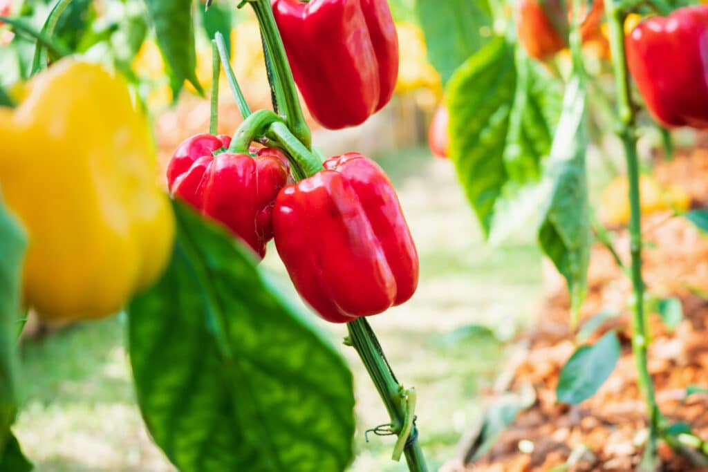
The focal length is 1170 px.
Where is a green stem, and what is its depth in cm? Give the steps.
Position in the image: (214, 90)
Endpoints: (213, 134), (215, 41)
Apparent size = √((215 − 213)² + (134 − 41)²) = 93 px
Actual size ≈ 5.6 cm
Depth = focal length × actual size / apparent size = 1170 × 5.6 / 93 = 70.5 cm
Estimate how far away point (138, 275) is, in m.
0.493
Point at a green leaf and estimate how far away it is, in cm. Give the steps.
Position in the image: (570, 197)
Endpoints: (574, 321), (576, 77)
Apparent size = √((576 − 574)² + (321 − 77)²) = 244 px
Actual size ≈ 17.8 cm
Depth = focal length × actual size / apparent size = 1170 × 17.8 / 244 = 85.4 cm
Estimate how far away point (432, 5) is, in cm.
94.5
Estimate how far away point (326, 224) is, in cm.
65.2
